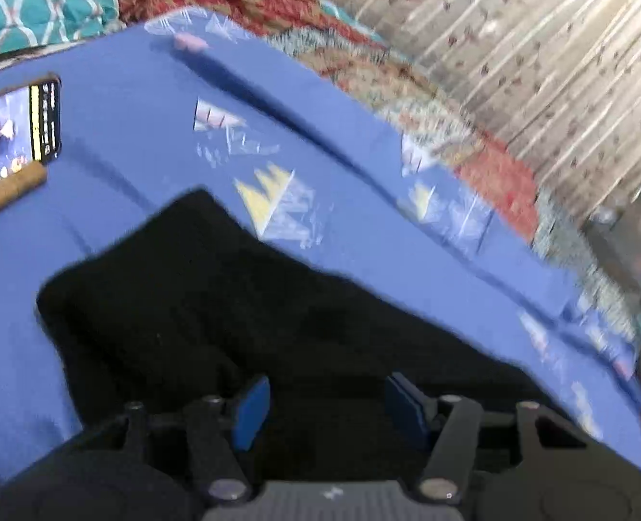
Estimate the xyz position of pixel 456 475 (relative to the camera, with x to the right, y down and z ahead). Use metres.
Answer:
(0.027, 0.042, 0.058)

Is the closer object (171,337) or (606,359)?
(171,337)

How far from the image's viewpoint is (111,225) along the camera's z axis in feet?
0.743

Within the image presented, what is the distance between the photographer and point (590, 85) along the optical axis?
3.385ft

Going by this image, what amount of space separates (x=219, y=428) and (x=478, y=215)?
638mm

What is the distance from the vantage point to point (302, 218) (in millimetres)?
368

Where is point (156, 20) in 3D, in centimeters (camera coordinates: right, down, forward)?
(-30.5, -45.8, 50.8)

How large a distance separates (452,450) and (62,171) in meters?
0.318

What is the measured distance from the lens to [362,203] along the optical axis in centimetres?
48.5

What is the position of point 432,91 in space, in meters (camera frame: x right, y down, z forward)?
(0.333, -0.526, 0.974)

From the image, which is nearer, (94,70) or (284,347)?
(284,347)

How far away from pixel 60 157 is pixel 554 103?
1.584 metres

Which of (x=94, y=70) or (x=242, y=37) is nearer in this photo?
(x=94, y=70)

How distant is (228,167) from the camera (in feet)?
1.159

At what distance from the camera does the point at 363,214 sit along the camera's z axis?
46.3 centimetres

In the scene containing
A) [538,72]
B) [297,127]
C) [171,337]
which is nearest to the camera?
[171,337]

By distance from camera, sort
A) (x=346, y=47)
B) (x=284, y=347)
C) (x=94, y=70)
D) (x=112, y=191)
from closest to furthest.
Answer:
(x=284, y=347)
(x=112, y=191)
(x=94, y=70)
(x=346, y=47)

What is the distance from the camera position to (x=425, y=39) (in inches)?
44.57

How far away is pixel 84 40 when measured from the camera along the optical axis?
1.321 ft

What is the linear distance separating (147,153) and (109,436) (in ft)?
0.956

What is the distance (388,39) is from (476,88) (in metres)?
0.395

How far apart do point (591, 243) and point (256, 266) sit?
1603 millimetres

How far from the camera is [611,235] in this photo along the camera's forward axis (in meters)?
1.197
